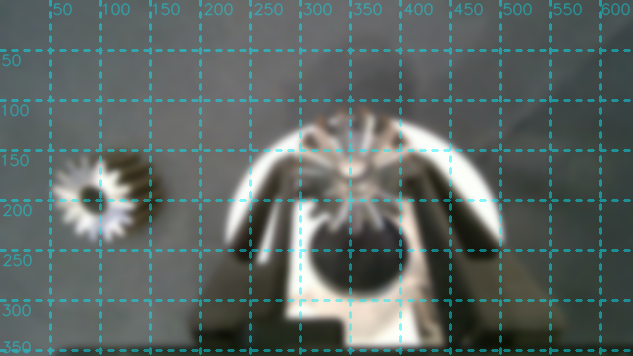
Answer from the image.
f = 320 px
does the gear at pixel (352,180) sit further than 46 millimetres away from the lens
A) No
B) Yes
B)
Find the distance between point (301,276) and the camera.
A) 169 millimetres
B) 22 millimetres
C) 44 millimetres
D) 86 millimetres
A)
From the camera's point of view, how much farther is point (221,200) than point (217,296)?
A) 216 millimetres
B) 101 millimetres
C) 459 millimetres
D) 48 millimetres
B)
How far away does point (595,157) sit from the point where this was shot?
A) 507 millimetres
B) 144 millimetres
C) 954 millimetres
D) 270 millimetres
B)
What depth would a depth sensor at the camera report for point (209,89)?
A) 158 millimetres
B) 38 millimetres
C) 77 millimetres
A)
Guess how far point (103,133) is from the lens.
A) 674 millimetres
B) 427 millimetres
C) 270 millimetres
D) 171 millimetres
D)
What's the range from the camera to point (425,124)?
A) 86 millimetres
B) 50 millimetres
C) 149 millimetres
C)
